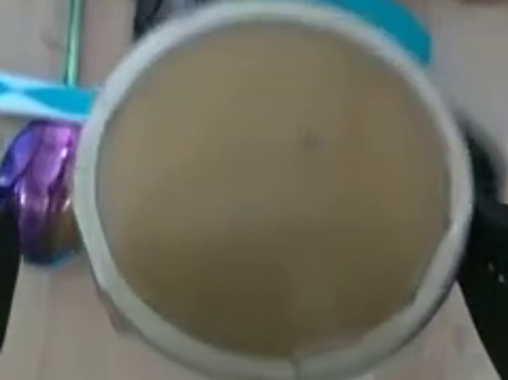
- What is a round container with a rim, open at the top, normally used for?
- Holding things
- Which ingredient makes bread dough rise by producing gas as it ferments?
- Yeast
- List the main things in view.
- A round pale-rimmed object, a shiny purple object, blue items, a thin green stick, black gripper parts
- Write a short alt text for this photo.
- A round, brownish object with a pale rim fills the view, with colourful items behind it on a light surface.
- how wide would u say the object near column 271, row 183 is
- 5.6 cm
